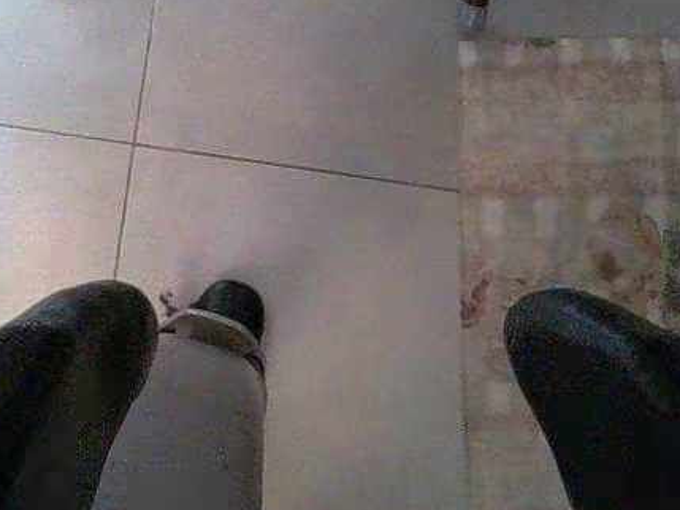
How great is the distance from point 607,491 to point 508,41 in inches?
24.52

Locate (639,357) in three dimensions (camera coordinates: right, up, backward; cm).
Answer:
(3.4, -1.2, -7.7)

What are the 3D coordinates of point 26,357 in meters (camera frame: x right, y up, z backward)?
(-0.034, -0.011, -0.067)

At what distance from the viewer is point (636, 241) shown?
0.650m

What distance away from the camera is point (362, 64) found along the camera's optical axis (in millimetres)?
614

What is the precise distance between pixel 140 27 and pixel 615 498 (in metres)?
0.599

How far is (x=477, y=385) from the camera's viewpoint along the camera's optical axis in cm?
64.5

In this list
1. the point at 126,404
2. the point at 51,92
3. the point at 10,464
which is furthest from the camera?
the point at 51,92

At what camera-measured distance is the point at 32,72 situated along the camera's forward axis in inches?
22.68

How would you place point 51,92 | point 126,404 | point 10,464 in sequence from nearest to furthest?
point 10,464
point 126,404
point 51,92

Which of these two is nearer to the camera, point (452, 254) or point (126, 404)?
point (126, 404)

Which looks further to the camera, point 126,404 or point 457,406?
point 457,406

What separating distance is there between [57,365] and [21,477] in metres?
0.013

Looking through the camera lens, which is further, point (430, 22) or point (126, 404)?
point (430, 22)

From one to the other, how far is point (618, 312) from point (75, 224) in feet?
1.912

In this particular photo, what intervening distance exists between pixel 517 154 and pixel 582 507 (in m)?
0.578

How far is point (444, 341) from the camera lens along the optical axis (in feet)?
2.102

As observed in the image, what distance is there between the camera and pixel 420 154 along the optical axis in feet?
2.043

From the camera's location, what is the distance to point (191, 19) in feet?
1.930

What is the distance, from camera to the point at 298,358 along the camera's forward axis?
2.054 ft

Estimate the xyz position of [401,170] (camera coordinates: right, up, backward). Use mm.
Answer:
(58, 81, -621)

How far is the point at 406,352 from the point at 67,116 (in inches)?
15.55

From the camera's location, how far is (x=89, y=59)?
22.83 inches
